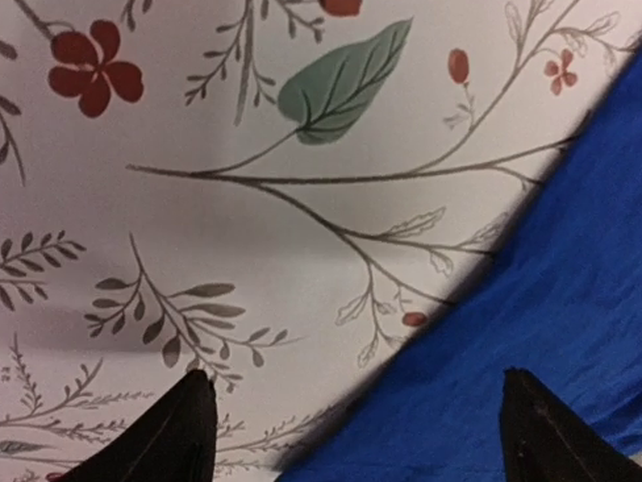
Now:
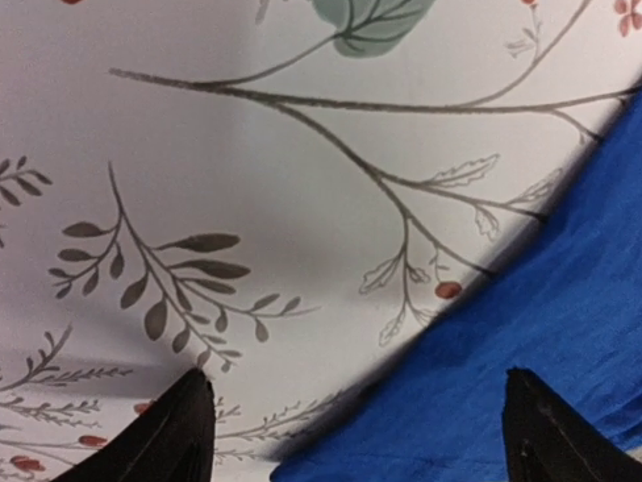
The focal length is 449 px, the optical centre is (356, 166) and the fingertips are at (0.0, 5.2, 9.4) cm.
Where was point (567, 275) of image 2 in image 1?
[523, 301]
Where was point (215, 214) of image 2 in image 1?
[213, 268]
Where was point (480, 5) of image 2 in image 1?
[417, 91]
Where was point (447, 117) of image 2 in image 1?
[396, 183]
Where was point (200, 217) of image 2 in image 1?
[202, 271]
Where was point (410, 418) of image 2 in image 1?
[395, 430]
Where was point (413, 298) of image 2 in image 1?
[383, 327]
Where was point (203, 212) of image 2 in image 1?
[205, 268]
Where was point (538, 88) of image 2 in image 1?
[476, 150]
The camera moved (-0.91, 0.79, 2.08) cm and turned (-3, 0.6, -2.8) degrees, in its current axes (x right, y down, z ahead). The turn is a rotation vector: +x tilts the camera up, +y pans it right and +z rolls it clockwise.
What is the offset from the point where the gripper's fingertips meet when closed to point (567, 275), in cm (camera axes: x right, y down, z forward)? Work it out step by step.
Same point in image 1: (523, 301)
Lens distortion: too large to triangulate
Depth by eye ≈ 11.2 cm
Right of the camera ≈ 5.8 cm
Down from the camera ≈ 3.0 cm
Offset = (right, down, depth) − fingertips = (5.8, 3.0, 11.2) − (0.0, 5.2, 9.4) = (5.8, -2.2, 1.8) cm
Between the fingers? no
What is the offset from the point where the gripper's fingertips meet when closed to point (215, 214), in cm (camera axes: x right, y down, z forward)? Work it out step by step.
Same point in image 1: (213, 268)
Lens distortion: too large to triangulate
Depth by eye ≈ 7.6 cm
Right of the camera = (x − centre x) × depth ÷ focal length = (215 − 356) × 7.6 ÷ 449 = -2.4 cm
Down from the camera = (y − centre y) × depth ÷ focal length = (214 − 166) × 7.6 ÷ 449 = 0.8 cm
Offset = (right, down, depth) − fingertips = (-2.4, 0.8, 7.6) − (0.0, 5.2, 9.4) = (-2.4, -4.4, -1.8) cm
Between the fingers? no
